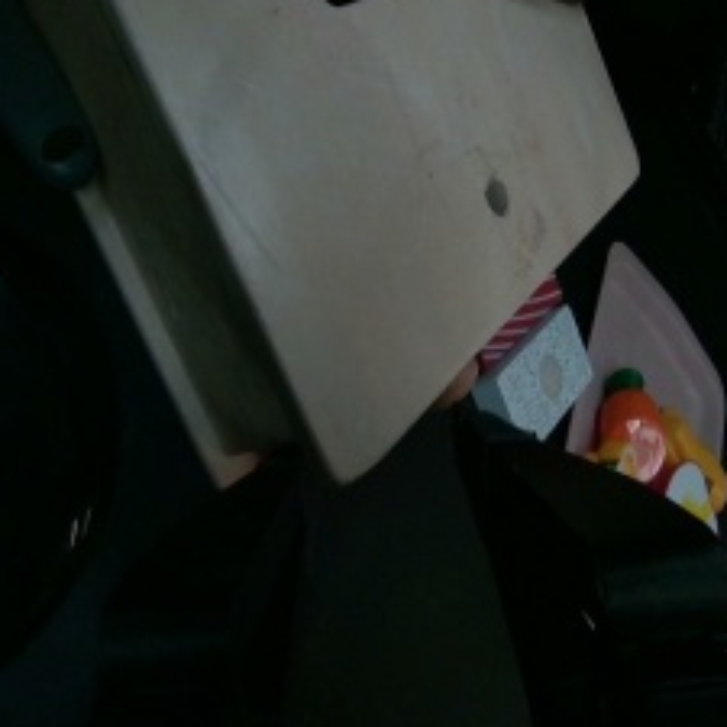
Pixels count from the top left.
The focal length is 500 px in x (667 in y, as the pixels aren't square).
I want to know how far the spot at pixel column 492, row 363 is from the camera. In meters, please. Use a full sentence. The camera is separated from the spot at pixel column 492, row 363 by 0.265 meters.
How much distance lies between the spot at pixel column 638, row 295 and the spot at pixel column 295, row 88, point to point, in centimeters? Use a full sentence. Between the spot at pixel column 638, row 295 and the spot at pixel column 295, row 88, the distance is 31.6 centimeters.
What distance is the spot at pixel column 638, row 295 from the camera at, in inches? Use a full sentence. The depth of the spot at pixel column 638, row 295 is 13.7 inches.
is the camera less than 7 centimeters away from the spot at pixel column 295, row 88 no
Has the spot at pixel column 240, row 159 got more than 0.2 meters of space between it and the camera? no
